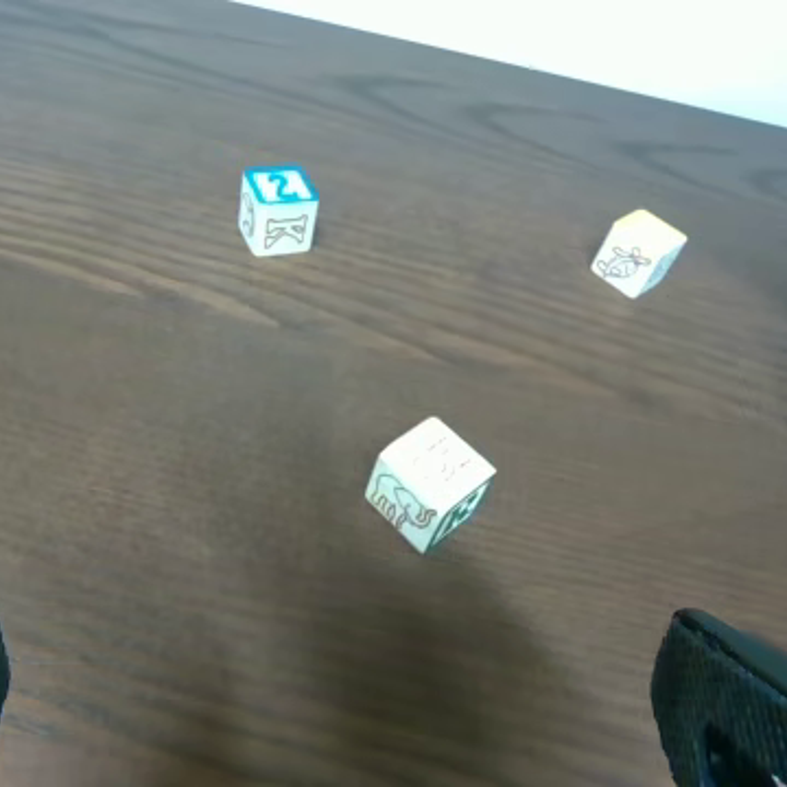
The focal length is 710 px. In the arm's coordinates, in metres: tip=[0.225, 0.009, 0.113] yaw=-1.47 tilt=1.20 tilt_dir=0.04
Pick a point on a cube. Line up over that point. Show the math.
Cube: pixel (429, 484)
Spot straight below the gripper: below the image
Gap right in the image ~ 0.051 m
Gap up in the image ~ 0.097 m
Image right, in the arm's axes = (cos(yaw), sin(yaw)) = (cos(-1.47), sin(-1.47)) = (0.101, -0.995)
Image up, in the arm's axes = (-sin(yaw), cos(yaw)) = (0.995, 0.101)
Move = gap right * image right + gap up * image up = 0.051 * (0.101, -0.995) + 0.097 * (0.995, 0.101) = (0.102, -0.041) m
Goal = tip + move = (0.225, 0.009) + (0.102, -0.041) = (0.327, -0.032) m
Distance to move = sqrt(0.102**2 + (-0.041)**2) = 0.110 m
Lined up already (within 0.02 m)? 0.110 >= 0.02, so no
